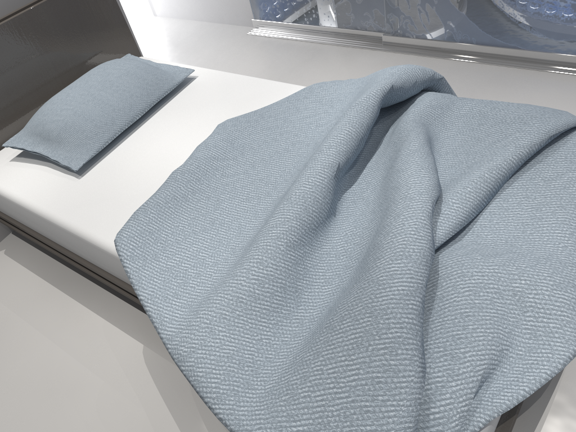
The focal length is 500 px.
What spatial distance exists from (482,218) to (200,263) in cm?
74

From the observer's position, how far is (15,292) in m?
2.08

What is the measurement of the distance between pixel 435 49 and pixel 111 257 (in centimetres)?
212

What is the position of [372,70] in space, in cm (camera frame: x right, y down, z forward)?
(47, -82, 280)

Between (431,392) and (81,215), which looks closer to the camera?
(431,392)

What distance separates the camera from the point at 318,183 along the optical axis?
51.8 inches

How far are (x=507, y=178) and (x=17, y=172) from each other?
5.72 feet

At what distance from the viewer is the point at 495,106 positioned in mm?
1529

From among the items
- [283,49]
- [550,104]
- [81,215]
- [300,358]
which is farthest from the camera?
[283,49]

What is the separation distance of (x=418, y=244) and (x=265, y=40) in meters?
2.62

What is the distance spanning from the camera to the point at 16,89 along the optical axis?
2.12 m

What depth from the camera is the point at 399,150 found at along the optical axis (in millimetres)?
1417

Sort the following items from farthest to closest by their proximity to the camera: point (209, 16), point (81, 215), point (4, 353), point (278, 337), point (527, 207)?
point (209, 16)
point (4, 353)
point (81, 215)
point (527, 207)
point (278, 337)

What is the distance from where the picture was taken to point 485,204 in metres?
1.28

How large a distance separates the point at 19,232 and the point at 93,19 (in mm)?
1026

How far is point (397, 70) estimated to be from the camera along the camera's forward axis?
160 centimetres

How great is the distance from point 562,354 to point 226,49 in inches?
116

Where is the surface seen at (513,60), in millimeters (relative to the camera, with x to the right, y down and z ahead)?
(1158, -800, 2565)

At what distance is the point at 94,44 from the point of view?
2.34 meters

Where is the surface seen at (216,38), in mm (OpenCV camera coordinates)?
(-508, -1257, 3532)

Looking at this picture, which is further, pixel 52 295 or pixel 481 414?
pixel 52 295

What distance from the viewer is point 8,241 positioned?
2334 mm

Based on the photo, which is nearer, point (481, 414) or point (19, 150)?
point (481, 414)
